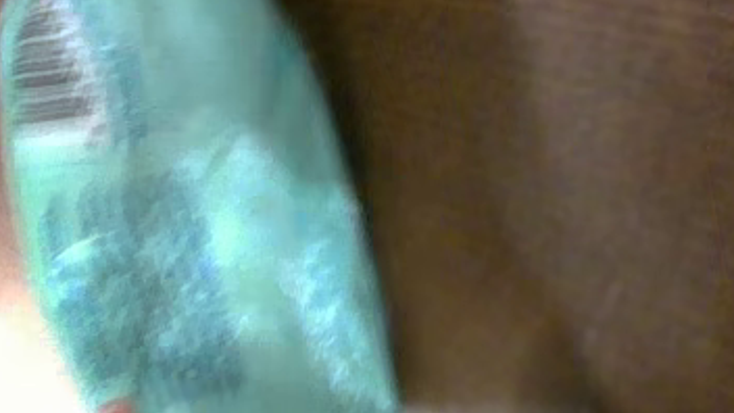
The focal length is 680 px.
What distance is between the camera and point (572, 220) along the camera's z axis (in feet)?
0.284

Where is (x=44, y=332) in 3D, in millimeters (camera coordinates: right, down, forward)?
(-139, 54, 277)

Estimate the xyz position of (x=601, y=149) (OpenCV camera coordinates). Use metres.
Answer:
(0.027, -0.006, 0.081)

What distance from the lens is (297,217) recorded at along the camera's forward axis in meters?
0.093

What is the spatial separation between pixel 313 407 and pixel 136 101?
0.162 feet

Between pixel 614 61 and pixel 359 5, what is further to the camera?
pixel 359 5

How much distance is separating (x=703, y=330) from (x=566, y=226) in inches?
0.76

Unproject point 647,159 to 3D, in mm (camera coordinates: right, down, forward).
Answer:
(30, -5, 78)

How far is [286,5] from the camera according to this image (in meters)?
0.107

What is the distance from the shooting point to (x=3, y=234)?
0.268 meters

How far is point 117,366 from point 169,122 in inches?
1.35

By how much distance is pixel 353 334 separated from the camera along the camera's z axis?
98 mm

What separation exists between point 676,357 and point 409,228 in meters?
0.041

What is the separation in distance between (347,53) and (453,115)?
0.066 ft

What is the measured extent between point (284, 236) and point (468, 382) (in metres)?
0.040

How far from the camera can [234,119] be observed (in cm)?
8.8

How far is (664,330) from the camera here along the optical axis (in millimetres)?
83

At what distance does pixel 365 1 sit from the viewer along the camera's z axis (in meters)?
0.096

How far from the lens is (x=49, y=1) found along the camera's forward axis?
86 mm

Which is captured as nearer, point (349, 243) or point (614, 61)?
point (614, 61)
